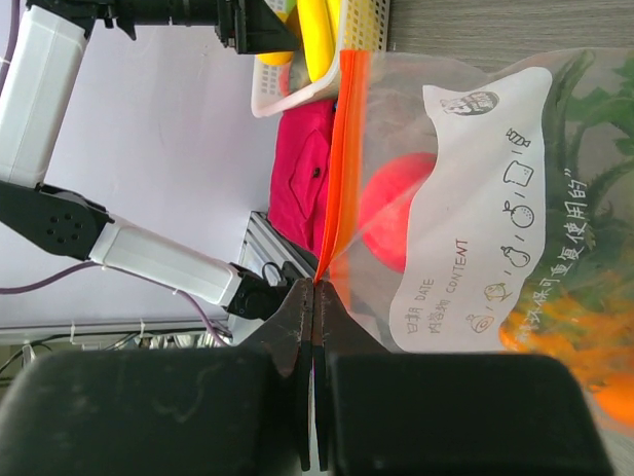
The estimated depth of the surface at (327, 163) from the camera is 0.61 m.
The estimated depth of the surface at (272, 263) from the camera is 0.80 m.
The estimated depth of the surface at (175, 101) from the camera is 0.74 m.
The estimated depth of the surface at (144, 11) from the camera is 0.45 m.
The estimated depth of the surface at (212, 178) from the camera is 0.84 m.
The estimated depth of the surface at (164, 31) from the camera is 0.69 m.
